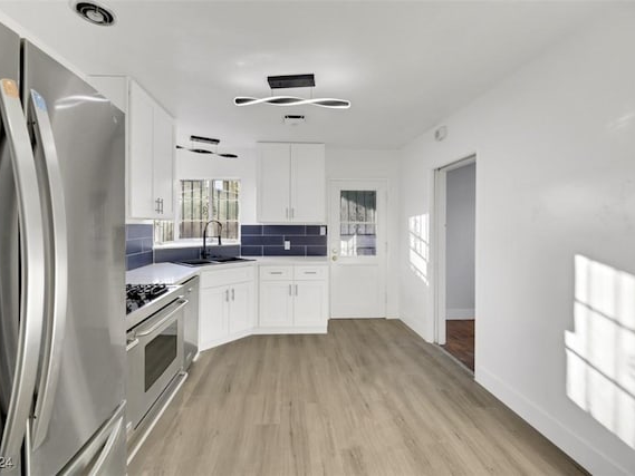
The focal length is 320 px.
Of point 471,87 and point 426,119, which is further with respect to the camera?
point 426,119

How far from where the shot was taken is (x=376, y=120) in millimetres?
3528

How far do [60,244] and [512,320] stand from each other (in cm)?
277

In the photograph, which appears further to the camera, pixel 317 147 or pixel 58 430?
pixel 317 147

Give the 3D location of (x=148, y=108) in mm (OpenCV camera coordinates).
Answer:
(-1464, -1122, 2733)

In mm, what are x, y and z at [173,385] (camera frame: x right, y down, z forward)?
(-1170, 1195, 2561)

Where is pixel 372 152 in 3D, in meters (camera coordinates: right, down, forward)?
(0.82, -1.29, 4.87)

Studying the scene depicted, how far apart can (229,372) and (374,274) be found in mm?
2641

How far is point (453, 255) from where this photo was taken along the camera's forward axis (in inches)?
193

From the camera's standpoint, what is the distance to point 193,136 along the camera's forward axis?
3.81 meters

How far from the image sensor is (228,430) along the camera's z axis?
6.93 ft

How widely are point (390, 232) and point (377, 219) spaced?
272 millimetres

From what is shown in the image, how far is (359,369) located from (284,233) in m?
2.31

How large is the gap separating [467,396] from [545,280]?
1137 mm

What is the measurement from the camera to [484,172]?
9.22ft

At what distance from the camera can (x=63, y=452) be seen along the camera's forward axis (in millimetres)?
852

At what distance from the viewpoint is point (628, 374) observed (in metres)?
1.64

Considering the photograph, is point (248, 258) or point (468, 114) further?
point (248, 258)

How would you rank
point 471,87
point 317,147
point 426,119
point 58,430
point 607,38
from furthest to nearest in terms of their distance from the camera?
point 317,147, point 426,119, point 471,87, point 607,38, point 58,430

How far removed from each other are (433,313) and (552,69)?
104 inches

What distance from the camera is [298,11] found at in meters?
1.71

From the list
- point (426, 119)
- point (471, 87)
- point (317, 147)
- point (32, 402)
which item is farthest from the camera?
point (317, 147)

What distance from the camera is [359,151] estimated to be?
485cm
